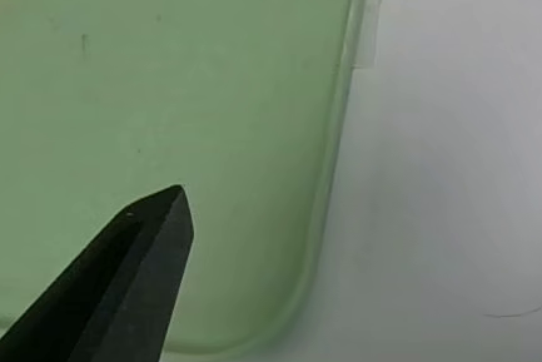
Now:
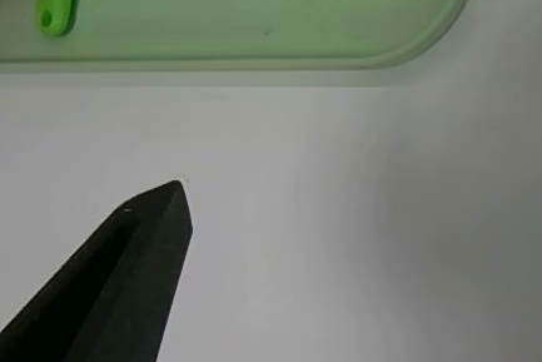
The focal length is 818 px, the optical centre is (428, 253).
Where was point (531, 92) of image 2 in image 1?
out of view
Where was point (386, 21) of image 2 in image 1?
[221, 311]
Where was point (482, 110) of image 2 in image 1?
out of view
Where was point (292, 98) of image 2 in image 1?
out of view
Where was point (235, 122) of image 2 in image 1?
out of view
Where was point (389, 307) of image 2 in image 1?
out of view
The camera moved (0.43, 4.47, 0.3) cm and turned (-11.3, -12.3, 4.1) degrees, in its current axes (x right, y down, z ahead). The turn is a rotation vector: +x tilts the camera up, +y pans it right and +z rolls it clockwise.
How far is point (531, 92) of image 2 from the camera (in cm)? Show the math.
Same point in image 1: out of view, so can't triangulate
Depth by eye ≈ 25.0 cm
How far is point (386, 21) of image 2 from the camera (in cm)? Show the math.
Same point in image 1: (221, 311)
Lens distortion: small
Without the rotation = (221, 311) rotated by (11.3, 12.3, -4.1) degrees = (400, 157)
Parallax in y = 157 − 21 = 136 px
Pixels from centre = 157 − 253 = -96 px
Depth = (focal length × move down − pixels from centre × move ahead) ÷ parallax = (818 × 4.47 − (-96) × 0.3) ÷ 136 = (3656.46 − (-28.8)) ÷ 136 = 3685.26 ÷ 136 = 27.1 cm
